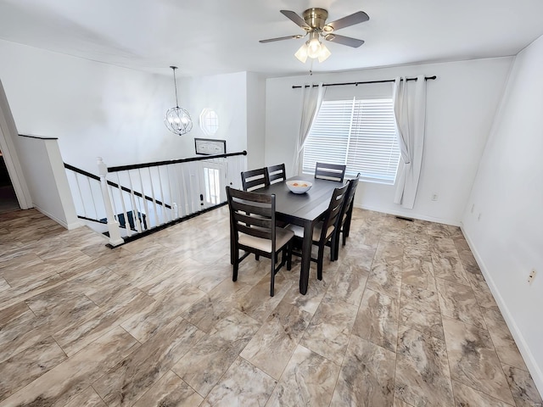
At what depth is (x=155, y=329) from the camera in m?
1.66

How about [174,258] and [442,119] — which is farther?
[442,119]

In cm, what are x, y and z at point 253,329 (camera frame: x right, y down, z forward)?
(-14, 95, 168)

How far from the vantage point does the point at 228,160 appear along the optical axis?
438 centimetres

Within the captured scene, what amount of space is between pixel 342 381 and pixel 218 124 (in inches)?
188

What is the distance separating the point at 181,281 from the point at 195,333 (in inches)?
25.5

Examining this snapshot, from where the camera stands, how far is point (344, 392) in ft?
4.25

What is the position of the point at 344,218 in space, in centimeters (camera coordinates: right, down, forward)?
(98, 20, 298)

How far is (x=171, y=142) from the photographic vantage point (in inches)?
216

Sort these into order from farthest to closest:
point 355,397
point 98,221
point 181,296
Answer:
point 98,221
point 181,296
point 355,397

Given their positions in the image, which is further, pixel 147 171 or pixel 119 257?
pixel 147 171

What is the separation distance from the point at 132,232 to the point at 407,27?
4.13m

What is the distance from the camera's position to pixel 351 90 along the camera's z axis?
3832 millimetres

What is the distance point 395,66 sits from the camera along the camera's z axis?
134 inches

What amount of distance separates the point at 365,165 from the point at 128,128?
187 inches

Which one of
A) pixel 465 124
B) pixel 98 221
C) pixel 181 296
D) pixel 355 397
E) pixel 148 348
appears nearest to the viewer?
pixel 355 397

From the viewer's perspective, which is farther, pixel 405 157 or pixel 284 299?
pixel 405 157

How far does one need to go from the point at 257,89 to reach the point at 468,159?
377 cm

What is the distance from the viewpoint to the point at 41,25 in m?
2.36

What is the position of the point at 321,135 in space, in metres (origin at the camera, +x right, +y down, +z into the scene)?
(0.96, -1.33, 4.33)

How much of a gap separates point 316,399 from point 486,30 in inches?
131

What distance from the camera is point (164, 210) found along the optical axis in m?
3.12

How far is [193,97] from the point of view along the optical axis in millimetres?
5086
